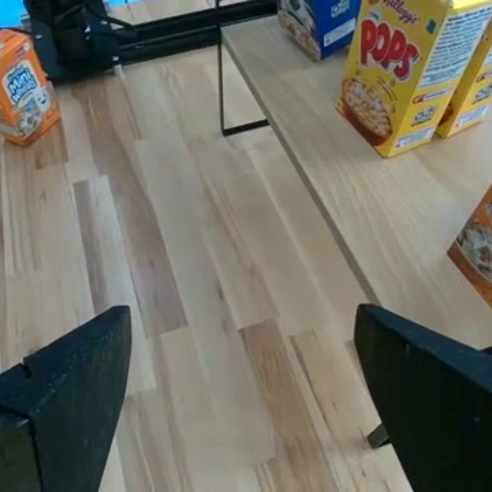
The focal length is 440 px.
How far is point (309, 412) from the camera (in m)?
0.39
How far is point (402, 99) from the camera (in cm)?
30.7
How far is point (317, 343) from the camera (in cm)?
42.1
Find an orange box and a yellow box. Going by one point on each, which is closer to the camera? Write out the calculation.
Orange box: pixel (2, 66), depth ≈ 51.3 cm
Yellow box: pixel (418, 34), depth ≈ 27.5 cm
Comparison: 27.5 < 51.3
Closer: yellow box
